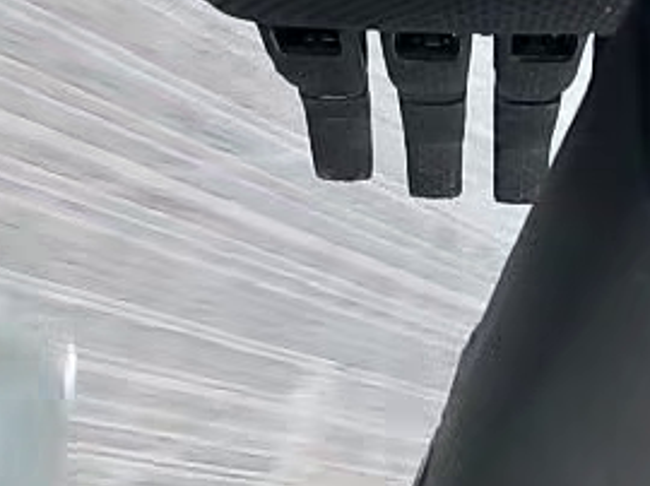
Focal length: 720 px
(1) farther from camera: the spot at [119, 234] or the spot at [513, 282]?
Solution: Looks like the spot at [119, 234].
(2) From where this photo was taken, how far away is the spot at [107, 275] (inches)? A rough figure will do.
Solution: Somewhere near 25 inches.
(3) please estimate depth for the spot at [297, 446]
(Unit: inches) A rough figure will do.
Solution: 27 inches, roughly.
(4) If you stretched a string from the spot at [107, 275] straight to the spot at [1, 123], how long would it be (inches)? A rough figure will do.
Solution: Roughly 5 inches in a straight line.
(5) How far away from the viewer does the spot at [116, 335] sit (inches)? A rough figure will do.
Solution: About 25 inches.
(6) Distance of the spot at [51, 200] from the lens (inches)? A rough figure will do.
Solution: Approximately 24 inches.
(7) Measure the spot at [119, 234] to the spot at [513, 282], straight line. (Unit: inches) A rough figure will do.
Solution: Estimated: 24 inches.
